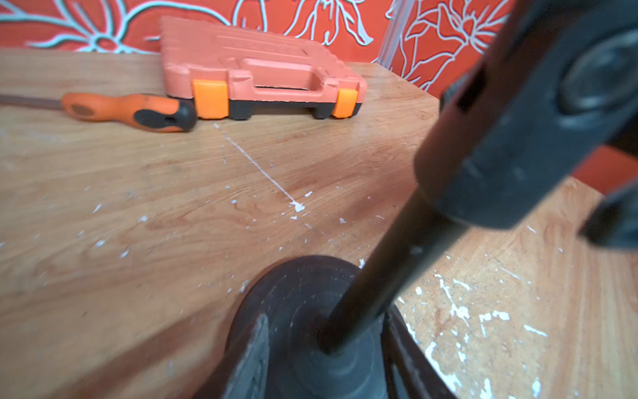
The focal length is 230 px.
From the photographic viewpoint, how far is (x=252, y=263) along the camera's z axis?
6.76 inches

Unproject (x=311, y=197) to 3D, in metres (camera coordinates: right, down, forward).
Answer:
(-0.007, -0.002, 0.233)

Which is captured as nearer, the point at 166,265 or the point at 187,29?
the point at 166,265

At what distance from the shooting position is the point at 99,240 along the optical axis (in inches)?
6.19

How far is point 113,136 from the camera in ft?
0.74

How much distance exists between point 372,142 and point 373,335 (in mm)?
269

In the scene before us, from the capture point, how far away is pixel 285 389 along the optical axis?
4.34 inches

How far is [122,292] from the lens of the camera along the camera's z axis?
141 millimetres

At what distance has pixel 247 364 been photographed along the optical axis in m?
0.07

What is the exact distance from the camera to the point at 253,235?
7.36 inches

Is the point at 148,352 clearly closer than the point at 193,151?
Yes

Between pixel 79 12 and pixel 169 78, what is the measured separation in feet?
0.77

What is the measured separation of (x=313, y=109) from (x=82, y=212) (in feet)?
0.90

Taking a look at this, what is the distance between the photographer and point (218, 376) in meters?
0.07

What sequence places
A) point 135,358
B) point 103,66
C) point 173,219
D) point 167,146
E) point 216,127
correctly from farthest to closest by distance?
point 103,66
point 216,127
point 167,146
point 173,219
point 135,358

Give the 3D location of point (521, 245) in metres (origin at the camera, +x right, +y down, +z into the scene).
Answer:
(0.235, 0.050, 0.262)

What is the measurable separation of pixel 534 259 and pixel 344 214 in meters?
0.22

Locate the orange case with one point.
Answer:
(261, 68)
